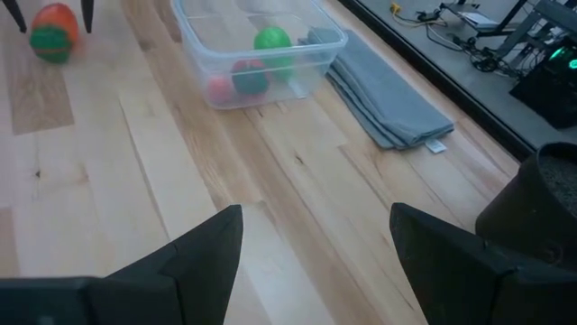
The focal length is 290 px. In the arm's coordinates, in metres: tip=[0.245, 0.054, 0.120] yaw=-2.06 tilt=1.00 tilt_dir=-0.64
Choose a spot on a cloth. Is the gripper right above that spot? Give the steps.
Cloth: at (401, 121)
Where the gripper would land: (258, 297)
Offset right in the picture ≈ 0.169 m
Offset up in the picture ≈ 0.217 m
Picture right, in the arm's axes = (cos(yaw), sin(yaw)) = (cos(-2.06), sin(-2.06)) = (-0.470, -0.883)
Picture up, in the arm's axes = (-sin(yaw), cos(yaw)) = (0.883, -0.470)
Move = offset right × picture right + offset up × picture up = 0.169 × (-0.470, -0.883) + 0.217 × (0.883, -0.470) = (0.112, -0.251) m
Goal = tip + move = (0.245, 0.054) + (0.112, -0.251) = (0.357, -0.197) m
Length of the move = √(0.112² + (-0.251)²) = 0.275 m
Lined up (within 0.02 m)? 0.275 ≥ 0.02, so no
